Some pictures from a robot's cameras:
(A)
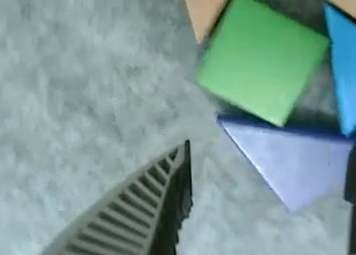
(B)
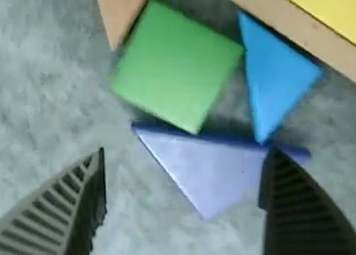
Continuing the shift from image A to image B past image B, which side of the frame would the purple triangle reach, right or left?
left
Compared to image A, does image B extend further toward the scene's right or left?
right
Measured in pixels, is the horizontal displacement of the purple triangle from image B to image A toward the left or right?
right
